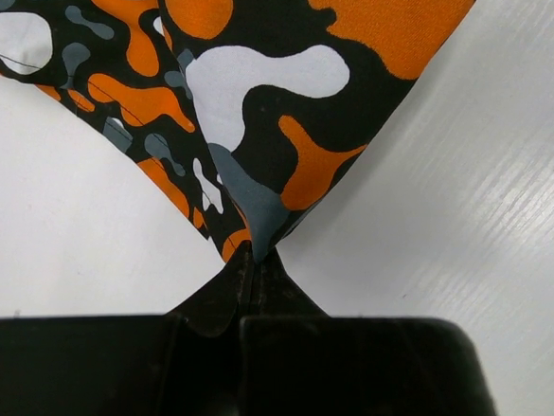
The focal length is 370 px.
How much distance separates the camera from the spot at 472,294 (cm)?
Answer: 15.9cm.
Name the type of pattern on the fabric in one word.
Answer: Camouflage
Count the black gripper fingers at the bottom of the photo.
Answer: There are two black gripper fingers.
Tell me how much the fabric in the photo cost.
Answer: Can't tell from the photo.
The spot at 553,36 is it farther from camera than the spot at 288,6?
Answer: Yes.
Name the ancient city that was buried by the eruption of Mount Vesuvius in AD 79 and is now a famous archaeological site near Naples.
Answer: The city was Pompeii.
